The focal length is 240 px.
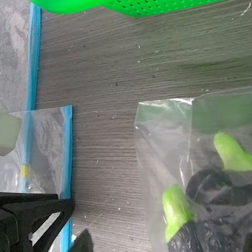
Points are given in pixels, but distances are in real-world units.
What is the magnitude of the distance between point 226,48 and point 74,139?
0.612ft

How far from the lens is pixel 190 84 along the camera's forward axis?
0.668ft

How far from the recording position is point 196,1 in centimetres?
18.2

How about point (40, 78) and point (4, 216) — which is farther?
point (40, 78)

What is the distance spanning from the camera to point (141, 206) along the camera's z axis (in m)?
0.229

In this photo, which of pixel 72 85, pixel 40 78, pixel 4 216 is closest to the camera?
pixel 4 216

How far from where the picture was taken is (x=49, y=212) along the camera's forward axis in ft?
0.798

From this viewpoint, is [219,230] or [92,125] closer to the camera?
[219,230]

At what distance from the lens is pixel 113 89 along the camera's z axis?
0.255 meters

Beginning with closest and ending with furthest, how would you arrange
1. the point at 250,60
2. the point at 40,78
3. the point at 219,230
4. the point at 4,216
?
1. the point at 219,230
2. the point at 250,60
3. the point at 4,216
4. the point at 40,78

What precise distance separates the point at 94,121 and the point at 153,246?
5.10 inches

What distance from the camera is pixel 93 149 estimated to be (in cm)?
26.8

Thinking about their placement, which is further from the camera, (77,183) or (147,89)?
(77,183)

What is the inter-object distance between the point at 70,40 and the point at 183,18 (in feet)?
0.486

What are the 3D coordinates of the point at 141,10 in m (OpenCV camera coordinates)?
(0.014, -0.095, 0.206)

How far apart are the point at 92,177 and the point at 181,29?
0.167 meters

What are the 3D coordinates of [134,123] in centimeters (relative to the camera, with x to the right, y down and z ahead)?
(1.0, -0.3, 23.8)

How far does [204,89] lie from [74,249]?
0.508 feet

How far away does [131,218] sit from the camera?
236 millimetres

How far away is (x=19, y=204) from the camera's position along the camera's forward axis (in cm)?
23.9

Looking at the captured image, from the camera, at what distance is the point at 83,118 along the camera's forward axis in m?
0.279

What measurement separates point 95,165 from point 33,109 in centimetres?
12.1

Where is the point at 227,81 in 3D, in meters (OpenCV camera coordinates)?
(0.084, -0.034, 0.183)
